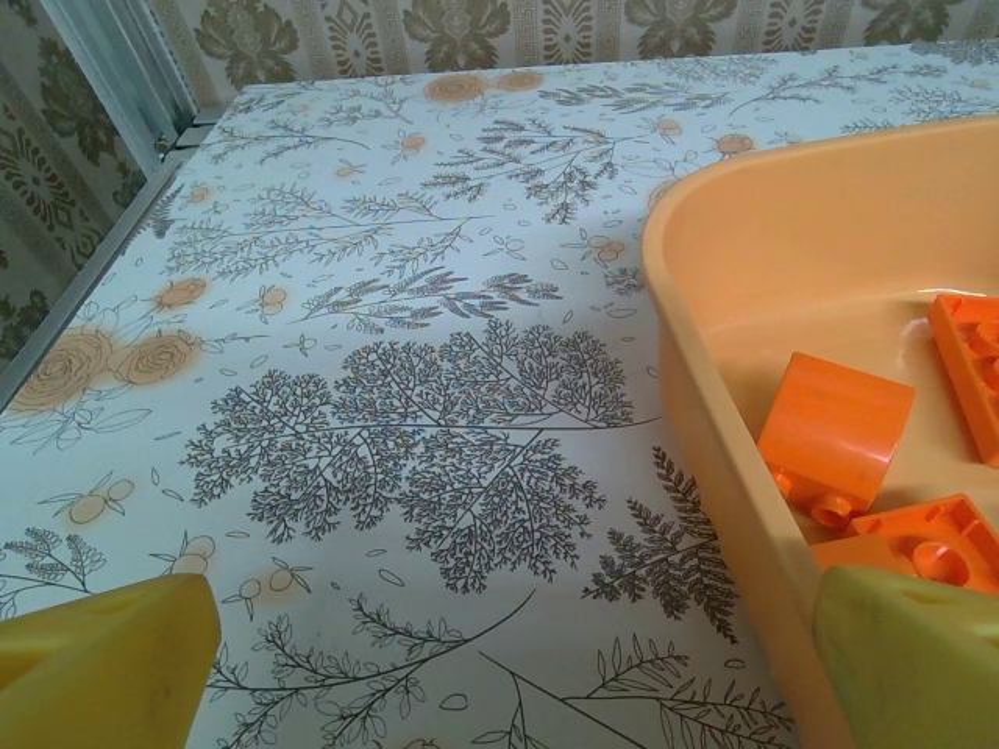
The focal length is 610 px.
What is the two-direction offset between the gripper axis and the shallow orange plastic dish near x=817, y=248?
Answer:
104 mm to the right; 21 mm up
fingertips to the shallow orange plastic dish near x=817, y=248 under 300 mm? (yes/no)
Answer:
Yes
